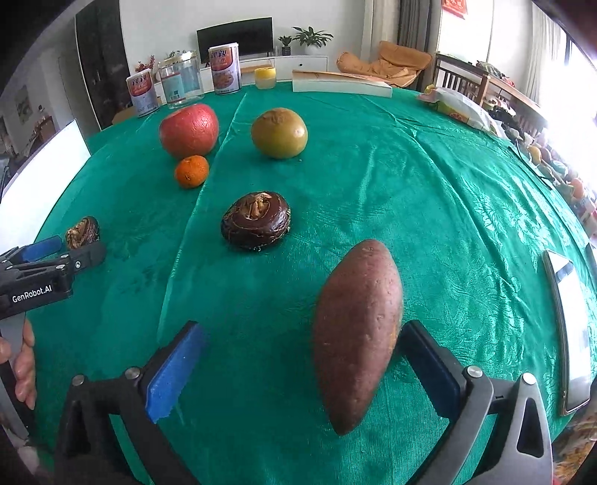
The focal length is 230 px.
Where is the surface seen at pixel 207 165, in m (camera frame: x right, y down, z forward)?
(-0.085, -0.082, 0.184)

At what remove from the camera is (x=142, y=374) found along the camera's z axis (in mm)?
61

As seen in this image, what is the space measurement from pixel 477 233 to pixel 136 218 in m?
0.297

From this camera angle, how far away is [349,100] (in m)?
0.333

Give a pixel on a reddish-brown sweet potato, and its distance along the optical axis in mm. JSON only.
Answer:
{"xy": [356, 332], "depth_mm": 80}

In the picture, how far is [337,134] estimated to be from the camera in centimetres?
24.0

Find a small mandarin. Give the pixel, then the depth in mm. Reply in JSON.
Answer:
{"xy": [191, 172], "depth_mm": 172}

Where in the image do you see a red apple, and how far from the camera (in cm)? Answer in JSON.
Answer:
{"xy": [189, 131], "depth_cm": 18.0}

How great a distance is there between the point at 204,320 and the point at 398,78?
194.1 cm

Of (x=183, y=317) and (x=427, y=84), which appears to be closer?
(x=183, y=317)

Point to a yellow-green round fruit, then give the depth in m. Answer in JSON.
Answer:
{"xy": [279, 133], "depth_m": 0.177}

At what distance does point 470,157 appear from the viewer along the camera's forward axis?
9.27 inches

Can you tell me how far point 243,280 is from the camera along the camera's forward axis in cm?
13.0

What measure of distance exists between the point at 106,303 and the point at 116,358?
0.044 metres

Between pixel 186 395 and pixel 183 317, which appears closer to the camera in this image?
pixel 186 395

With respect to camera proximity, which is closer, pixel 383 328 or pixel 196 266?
pixel 383 328

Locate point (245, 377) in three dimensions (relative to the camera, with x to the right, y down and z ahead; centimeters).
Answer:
(-2.7, 5.9, 9.9)

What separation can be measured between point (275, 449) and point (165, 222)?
0.172m

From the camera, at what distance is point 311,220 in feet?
0.518

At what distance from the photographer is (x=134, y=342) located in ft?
0.342

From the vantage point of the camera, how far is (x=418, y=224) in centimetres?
15.7

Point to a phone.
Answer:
[571,332]
